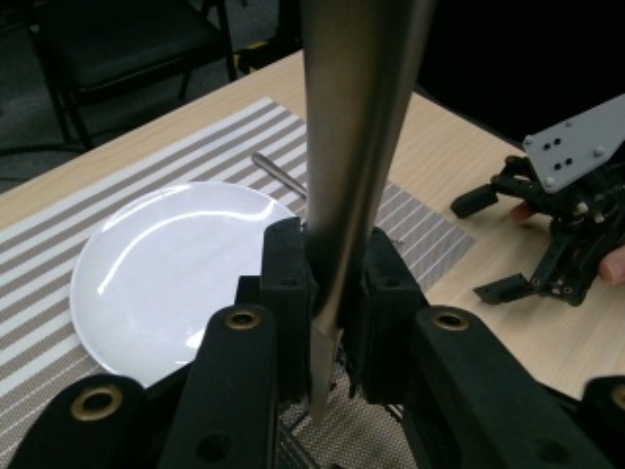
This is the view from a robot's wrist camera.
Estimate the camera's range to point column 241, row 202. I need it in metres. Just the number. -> 0.398
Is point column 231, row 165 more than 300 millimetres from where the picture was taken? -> yes
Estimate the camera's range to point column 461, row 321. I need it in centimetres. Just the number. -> 7.4
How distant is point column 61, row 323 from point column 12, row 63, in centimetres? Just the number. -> 183.6
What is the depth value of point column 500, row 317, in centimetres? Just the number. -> 36.2
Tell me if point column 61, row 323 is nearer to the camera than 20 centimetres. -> no
